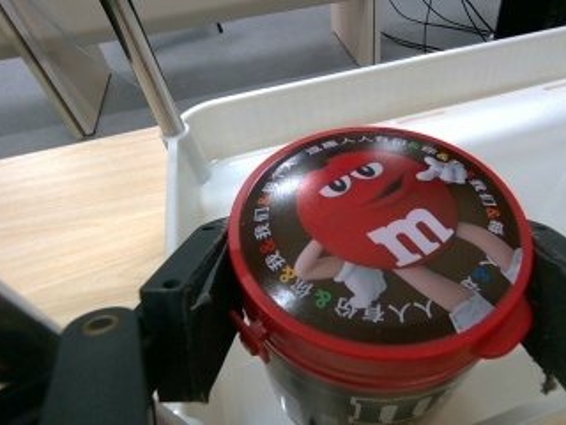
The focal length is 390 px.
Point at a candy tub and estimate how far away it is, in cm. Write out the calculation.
Location: (379, 257)
Opposite edges: (237, 275), (529, 275)
Span in pixels = 529 - 237 = 292 px
Actual span ≈ 5.7 cm
Depth = focal length · actual span / span in pixels = 390 · 5.7 / 292 = 7.6 cm
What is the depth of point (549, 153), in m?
0.234
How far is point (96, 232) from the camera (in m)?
0.256
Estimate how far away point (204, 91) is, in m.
1.622
